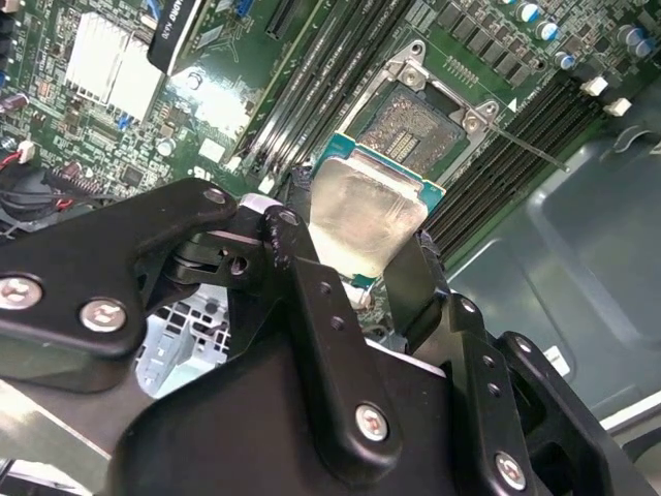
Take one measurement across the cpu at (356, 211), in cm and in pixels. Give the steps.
Physical span ≈ 4.0 cm
Edge pixels: (311, 186), (405, 240)
Span in pixels = √((405 − 311)² + (240 − 186)²) = 108 px
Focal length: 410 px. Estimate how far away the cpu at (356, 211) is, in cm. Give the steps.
Depth = focal length × physical span ÷ span in pixels = 410 × 4.0 ÷ 108 = 15.2 cm
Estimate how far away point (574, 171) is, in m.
0.250
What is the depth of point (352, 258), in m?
0.157
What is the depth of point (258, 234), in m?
0.112
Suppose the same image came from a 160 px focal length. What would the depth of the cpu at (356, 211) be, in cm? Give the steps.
Depth = focal length × physical span ÷ span in pixels = 160 × 4.0 ÷ 108 = 5.9 cm
